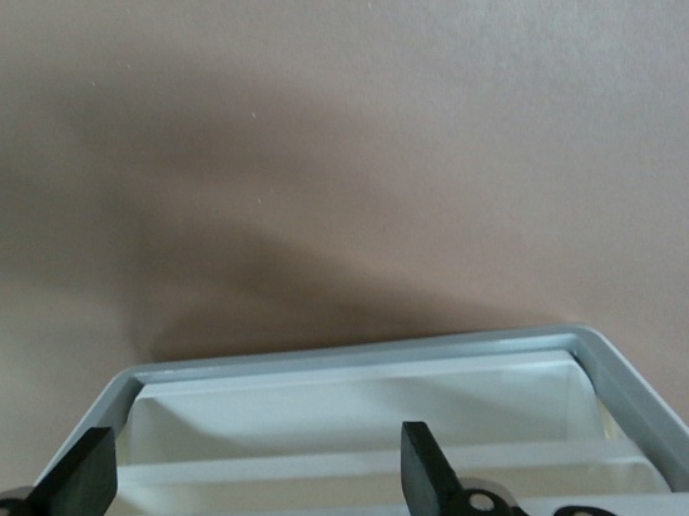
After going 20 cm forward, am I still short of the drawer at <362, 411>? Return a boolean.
False
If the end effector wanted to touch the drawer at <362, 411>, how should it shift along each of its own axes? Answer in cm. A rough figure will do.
It's 5 cm to the right, 4 cm down and 10 cm forward in the gripper's frame.
